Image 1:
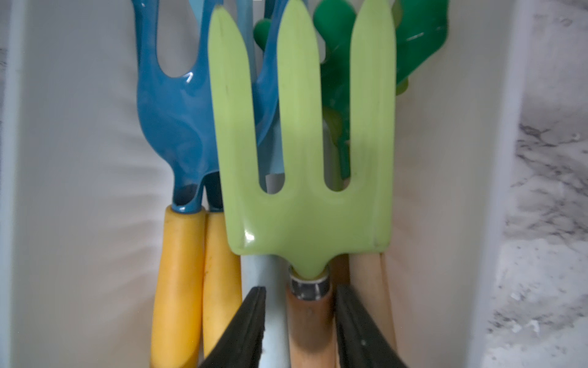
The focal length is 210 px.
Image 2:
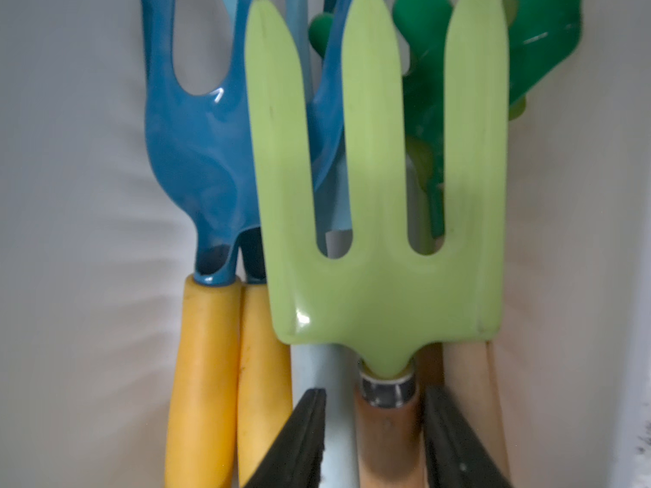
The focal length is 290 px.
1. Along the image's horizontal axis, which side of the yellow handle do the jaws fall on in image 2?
right
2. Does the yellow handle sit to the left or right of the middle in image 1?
left
